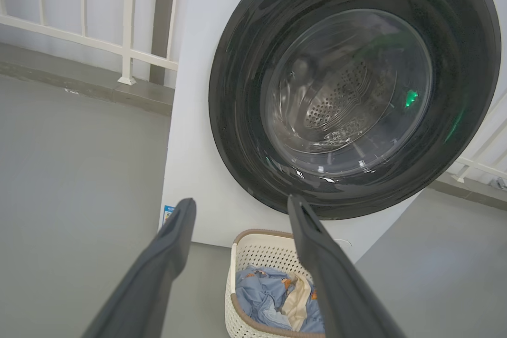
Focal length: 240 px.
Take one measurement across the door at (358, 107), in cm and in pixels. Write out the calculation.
True size: about 45.8 cm
Edges: (209, 107), (487, 107)
Apparent size = 487 - 209 = 278 px
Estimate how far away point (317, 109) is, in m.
0.462
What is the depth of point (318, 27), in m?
0.353
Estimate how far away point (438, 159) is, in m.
0.434
